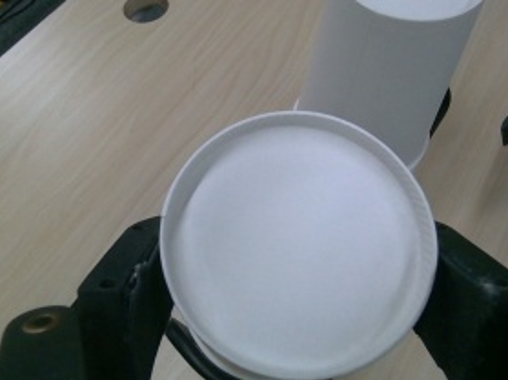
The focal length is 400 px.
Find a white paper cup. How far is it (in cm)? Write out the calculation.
Position in the image: (299, 244)
Edges: (255, 117), (341, 374)
Apparent span = √((341 − 255)² + (374 − 117)²) = 271 px
Actual span ≈ 5.5 cm
Depth = focal length × actual span / apparent span = 400 × 5.5 / 271 = 8.1 cm
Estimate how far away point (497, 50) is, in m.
0.374
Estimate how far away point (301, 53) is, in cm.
38.7
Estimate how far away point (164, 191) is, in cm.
32.9
